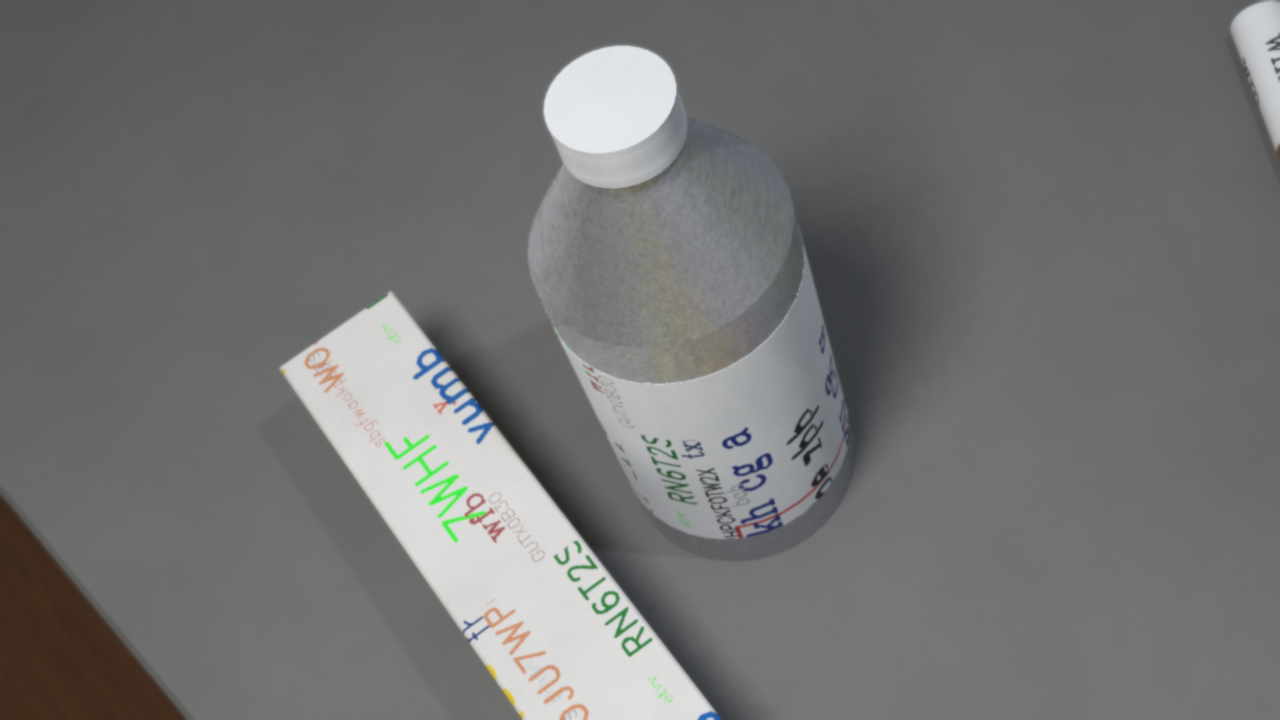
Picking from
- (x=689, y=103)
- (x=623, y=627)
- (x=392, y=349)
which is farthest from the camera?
(x=689, y=103)

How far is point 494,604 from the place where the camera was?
0.498m

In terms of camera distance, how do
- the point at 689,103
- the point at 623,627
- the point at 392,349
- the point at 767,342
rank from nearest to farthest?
1. the point at 767,342
2. the point at 623,627
3. the point at 392,349
4. the point at 689,103

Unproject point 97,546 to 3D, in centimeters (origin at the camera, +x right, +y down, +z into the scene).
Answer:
(-17.1, 5.9, 59.0)

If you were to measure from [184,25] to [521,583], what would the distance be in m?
0.310

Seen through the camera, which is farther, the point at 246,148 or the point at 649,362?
the point at 246,148

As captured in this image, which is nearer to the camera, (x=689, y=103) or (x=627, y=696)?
(x=627, y=696)

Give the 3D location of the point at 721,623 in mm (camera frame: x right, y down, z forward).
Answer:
(23, 74, 529)

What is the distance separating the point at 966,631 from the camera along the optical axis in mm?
512

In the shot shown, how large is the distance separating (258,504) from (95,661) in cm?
98.6

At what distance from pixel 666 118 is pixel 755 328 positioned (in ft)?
0.209

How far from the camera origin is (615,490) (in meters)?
0.559

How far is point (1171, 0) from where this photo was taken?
608 millimetres

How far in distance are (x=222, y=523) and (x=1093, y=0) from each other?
32.7cm

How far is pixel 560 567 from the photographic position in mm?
499

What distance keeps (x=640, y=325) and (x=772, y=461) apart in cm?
7.6

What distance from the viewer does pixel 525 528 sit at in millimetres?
507

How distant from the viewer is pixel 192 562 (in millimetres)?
579

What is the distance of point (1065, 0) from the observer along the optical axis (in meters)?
0.618

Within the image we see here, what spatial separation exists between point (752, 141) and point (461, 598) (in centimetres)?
19.7

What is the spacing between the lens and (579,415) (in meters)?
0.576

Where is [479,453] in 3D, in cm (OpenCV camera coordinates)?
(-4.5, 2.6, 52.3)

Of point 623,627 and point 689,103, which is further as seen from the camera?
point 689,103
